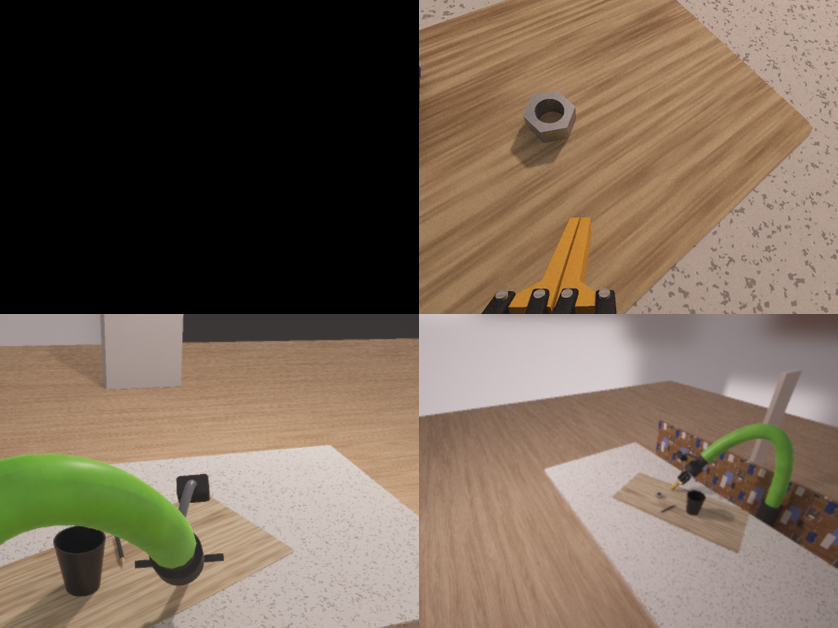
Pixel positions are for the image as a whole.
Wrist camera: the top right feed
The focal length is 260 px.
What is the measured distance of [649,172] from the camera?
0.649ft

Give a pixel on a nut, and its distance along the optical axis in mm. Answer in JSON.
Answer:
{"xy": [546, 106], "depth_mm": 199}

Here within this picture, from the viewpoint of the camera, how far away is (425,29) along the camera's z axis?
220 mm

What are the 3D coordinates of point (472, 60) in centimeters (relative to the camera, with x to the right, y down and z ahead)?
(-12.9, -7.9, 21.5)

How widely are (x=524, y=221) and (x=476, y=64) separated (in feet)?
0.453

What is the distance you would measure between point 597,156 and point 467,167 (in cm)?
9.0

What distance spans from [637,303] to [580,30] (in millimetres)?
231

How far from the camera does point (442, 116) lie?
0.630 ft

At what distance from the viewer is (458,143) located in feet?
0.609

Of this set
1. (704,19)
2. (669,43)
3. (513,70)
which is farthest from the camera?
(704,19)

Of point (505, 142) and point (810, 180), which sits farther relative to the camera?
point (810, 180)

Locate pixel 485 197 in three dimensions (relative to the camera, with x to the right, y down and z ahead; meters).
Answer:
(-0.095, 0.027, 0.174)

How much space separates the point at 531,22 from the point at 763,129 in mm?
231

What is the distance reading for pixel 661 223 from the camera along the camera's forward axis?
184 millimetres

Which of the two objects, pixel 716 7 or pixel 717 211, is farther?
pixel 716 7

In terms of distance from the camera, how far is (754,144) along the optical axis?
22.3 centimetres

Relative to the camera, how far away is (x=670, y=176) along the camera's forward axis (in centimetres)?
19.9

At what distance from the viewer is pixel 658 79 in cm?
23.5
